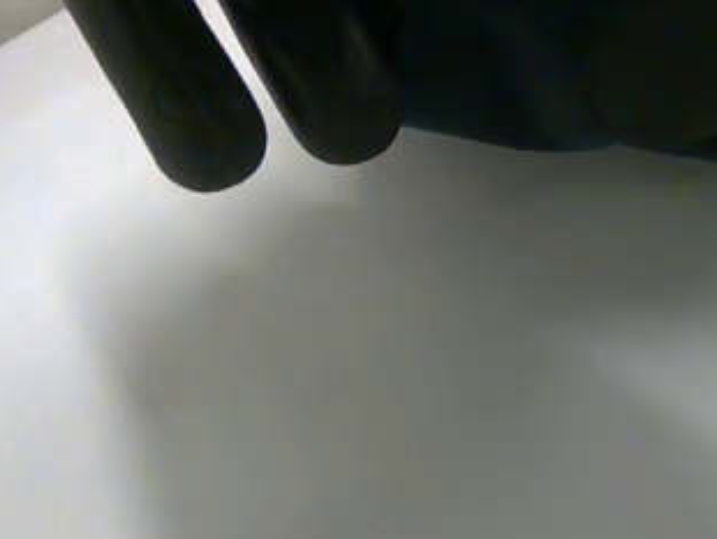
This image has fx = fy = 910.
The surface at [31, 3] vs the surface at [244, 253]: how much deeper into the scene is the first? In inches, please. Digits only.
9.0

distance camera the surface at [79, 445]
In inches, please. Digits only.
8.9

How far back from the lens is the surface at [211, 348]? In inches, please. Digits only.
9.2

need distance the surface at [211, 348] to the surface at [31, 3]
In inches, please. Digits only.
12.9

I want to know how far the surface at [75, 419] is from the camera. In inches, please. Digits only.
9.2

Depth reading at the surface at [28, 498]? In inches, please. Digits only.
8.7

